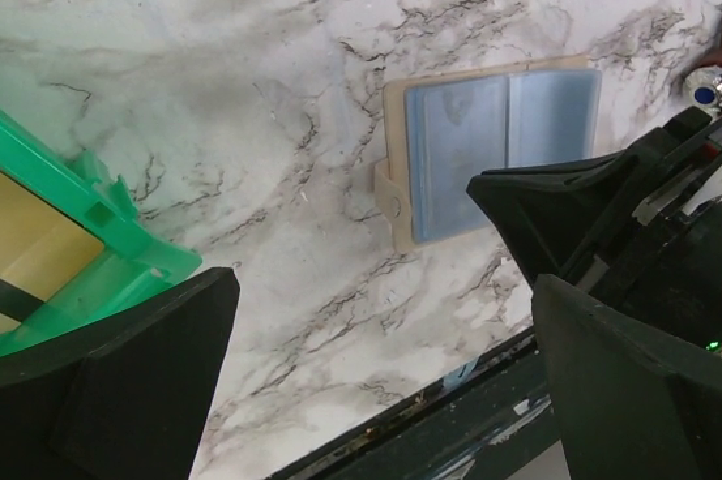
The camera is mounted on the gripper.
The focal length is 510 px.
Point to the green bin, then give the depth in centimeters. Not visible? Then just say "NOT_FOUND".
Answer:
(58, 230), 21.7 cm
